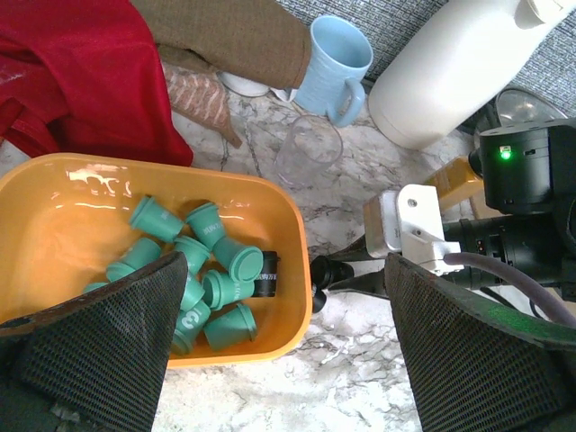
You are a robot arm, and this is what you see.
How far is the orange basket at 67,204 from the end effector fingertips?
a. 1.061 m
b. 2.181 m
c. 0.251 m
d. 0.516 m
c
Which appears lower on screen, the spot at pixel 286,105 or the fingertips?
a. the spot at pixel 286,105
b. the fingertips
b
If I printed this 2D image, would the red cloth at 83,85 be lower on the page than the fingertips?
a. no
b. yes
a
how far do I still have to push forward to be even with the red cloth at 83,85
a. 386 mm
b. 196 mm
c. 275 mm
b
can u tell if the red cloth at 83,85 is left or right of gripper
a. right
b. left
b
